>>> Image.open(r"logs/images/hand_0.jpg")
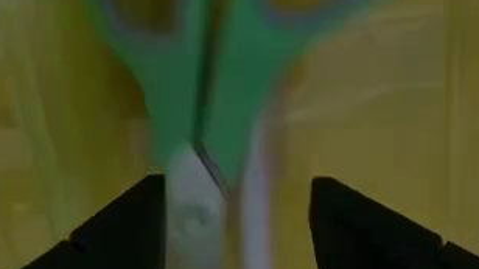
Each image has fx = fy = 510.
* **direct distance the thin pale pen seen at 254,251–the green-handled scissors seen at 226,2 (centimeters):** 8.1
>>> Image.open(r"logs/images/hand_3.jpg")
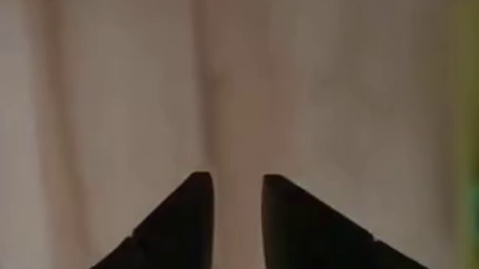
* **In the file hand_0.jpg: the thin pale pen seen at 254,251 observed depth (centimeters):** 16.1
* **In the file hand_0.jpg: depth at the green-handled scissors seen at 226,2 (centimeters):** 11.6
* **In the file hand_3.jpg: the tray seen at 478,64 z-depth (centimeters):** 20.5
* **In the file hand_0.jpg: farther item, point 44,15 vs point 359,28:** point 359,28
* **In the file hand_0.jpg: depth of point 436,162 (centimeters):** 17.4
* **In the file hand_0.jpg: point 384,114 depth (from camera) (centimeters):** 16.2
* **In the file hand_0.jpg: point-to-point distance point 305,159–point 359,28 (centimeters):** 4.3
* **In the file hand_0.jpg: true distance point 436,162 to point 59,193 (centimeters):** 12.2
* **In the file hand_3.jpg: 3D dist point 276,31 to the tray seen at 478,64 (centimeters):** 8.2
